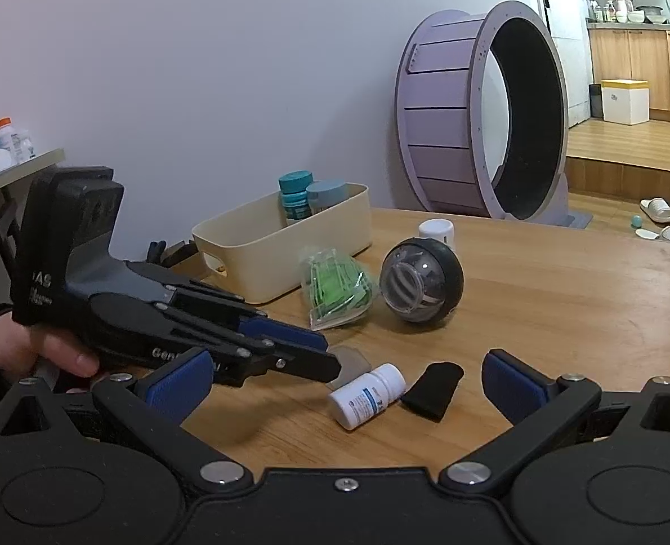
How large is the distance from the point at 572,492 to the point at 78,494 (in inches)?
2.64

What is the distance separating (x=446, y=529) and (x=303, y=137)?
1.202 meters

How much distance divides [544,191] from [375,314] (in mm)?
1417

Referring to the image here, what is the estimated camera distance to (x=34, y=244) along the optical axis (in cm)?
17.9

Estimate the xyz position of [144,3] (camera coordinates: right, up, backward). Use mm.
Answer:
(-456, 624, -767)

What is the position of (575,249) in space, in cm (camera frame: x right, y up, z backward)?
(25.6, 2.1, -39.5)

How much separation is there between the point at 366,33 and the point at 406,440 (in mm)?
1295

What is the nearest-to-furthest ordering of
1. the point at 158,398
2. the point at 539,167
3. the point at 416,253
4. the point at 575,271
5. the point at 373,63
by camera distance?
the point at 158,398, the point at 416,253, the point at 575,271, the point at 373,63, the point at 539,167

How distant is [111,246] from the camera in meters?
0.899

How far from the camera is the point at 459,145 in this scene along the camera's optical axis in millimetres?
1098

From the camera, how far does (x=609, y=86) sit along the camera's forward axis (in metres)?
2.318

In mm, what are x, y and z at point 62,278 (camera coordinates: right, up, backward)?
(-142, -5, -187)

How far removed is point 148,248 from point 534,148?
59.61 inches

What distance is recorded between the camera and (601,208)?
5.366ft

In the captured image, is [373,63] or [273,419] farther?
[373,63]

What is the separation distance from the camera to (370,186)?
4.522 feet

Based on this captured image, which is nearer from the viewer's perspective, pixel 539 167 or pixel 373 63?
pixel 373 63

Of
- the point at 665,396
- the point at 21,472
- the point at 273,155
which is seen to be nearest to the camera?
the point at 21,472

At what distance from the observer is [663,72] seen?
214.6cm

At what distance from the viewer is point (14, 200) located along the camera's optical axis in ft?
2.173

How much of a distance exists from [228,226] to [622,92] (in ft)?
9.862

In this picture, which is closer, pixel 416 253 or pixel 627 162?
pixel 416 253

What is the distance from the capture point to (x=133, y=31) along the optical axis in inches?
30.54
